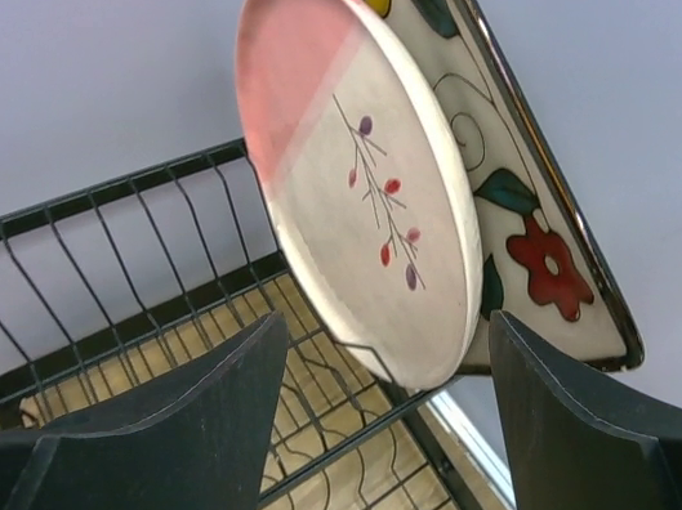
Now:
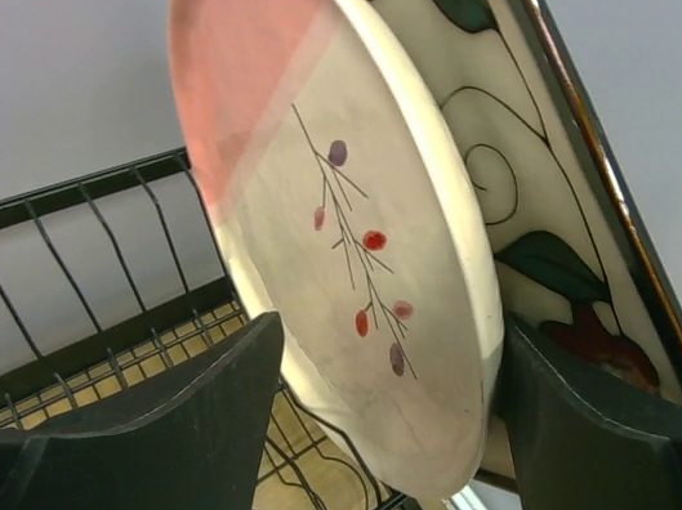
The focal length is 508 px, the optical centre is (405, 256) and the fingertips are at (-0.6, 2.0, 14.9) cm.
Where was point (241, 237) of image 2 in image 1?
[289, 206]
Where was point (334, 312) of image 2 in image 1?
[364, 251]
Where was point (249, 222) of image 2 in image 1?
[296, 191]
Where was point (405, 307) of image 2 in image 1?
[415, 232]
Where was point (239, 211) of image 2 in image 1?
[287, 185]
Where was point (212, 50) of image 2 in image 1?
[270, 57]
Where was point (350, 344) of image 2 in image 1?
[376, 274]
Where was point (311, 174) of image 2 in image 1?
[346, 144]
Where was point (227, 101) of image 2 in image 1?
[281, 95]
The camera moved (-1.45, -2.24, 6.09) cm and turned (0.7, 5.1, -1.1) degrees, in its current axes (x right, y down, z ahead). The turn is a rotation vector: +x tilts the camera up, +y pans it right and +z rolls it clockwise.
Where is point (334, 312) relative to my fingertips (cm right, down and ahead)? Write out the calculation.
Match in image 1: (364, 251)
Lens distortion: small
Corrected for the turn = (364, 251) rotated by (-0.7, -5.1, 1.1) degrees = (318, 256)
Disparity in y = 256 - 312 = -56 px
Pixels from centre = 256 - 256 = 0 px
Depth = (focal length · move down - pixels from centre · move ahead) / disparity = (508 · (-2.24) - 0 · 6.09) / (-56) = (-1137.92 - 0) / (-56) = -1137.92 / (-56) = 20.3 cm
Right of the camera = (x - centre x) · depth / focal length = (334 - 405) · 20.3 / 508 = -2.8 cm
Down from the camera = (y - centre y) · depth / focal length = (312 - 256) · 20.3 / 508 = 2.2 cm
Offset = (right, down, depth) - fingertips = (-2.8, 2.2, 20.3) - (-0.6, 2.0, 14.9) = (-2.2, 0.2, 5.4) cm
Between the fingers? no
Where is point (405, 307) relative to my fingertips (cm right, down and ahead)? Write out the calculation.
Match in image 1: (415, 232)
Lens distortion: small
Corrected for the turn = (415, 232) rotated by (-0.7, -5.1, 1.1) degrees = (370, 238)
Disparity in y = 238 - 307 = -69 px
Pixels from centre = 238 - 256 = -18 px
Depth = (focal length · move down - pixels from centre · move ahead) / disparity = (508 · (-2.24) - (-18) · 6.09) / (-69) = (-1137.92 - (-109.62)) / (-69) = -1028.3 / (-69) = 14.9 cm
Right of the camera = (x - centre x) · depth / focal length = (405 - 405) · 14.9 / 508 = 0.0 cm
Down from the camera = (y - centre y) · depth / focal length = (307 - 256) · 14.9 / 508 = 1.5 cm
Offset = (right, down, depth) - fingertips = (0.0, 1.5, 14.9) - (-0.6, 2.0, 14.9) = (0.6, -0.5, 0.0) cm
Between the fingers? yes
